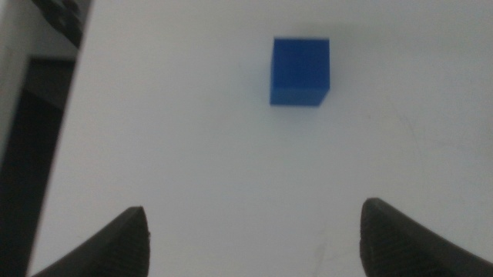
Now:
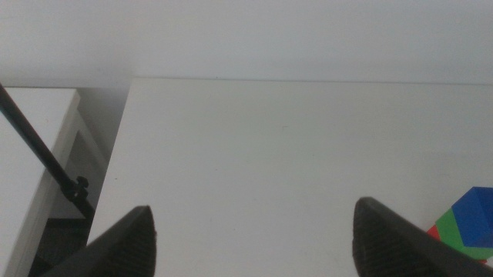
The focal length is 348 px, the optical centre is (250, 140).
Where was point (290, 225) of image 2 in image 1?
[341, 68]
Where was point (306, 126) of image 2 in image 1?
out of view
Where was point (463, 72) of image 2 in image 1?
out of view
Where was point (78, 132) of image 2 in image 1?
out of view
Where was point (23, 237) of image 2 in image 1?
out of view
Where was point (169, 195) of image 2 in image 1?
[170, 16]
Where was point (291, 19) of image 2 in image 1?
out of view
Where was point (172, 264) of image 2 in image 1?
[177, 110]
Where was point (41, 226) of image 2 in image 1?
[8, 52]
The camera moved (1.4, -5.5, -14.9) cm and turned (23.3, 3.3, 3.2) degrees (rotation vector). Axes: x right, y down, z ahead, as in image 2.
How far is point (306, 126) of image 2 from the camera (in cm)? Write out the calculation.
Match in image 1: out of view, so can't triangulate
Depth by eye ≈ 62.3 cm
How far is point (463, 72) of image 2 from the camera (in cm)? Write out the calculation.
Match in image 1: out of view, so can't triangulate
Depth by eye ≈ 65.4 cm
